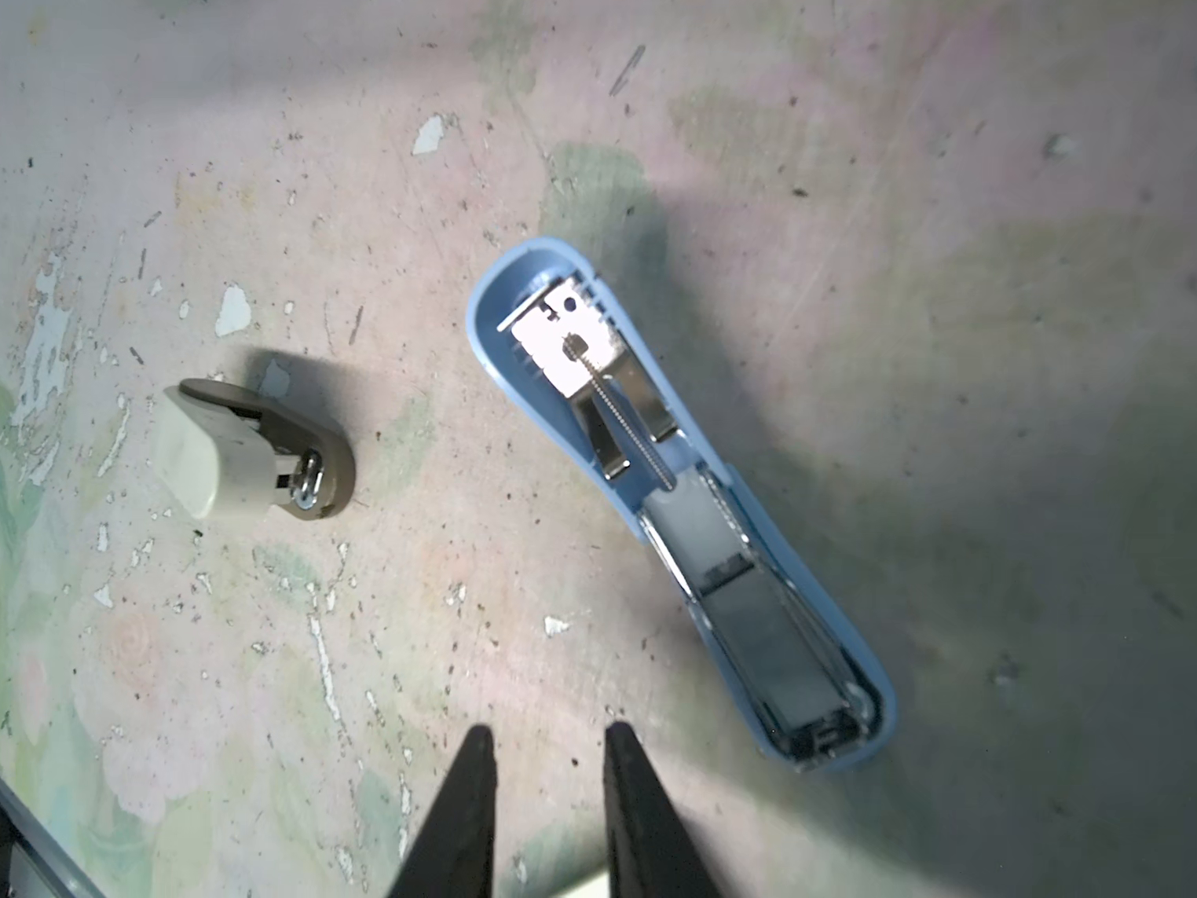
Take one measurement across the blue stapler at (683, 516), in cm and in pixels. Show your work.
Actual size ~ 11.1 cm
Opposite edges: (498, 261), (860, 759)
Size in pixels = sqrt((860 - 498)**2 + (759 - 261)**2) = 616 px
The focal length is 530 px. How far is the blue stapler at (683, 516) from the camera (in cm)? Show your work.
Depth = focal length * actual size / size in pixels = 530 * 11.1 / 616 = 9.6 cm
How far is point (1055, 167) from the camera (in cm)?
9.6
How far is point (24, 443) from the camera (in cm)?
27.8
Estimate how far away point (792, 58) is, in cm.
11.5
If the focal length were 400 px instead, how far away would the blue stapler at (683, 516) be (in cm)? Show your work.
Depth = focal length * actual size / size in pixels = 400 * 11.1 / 616 = 7.2 cm
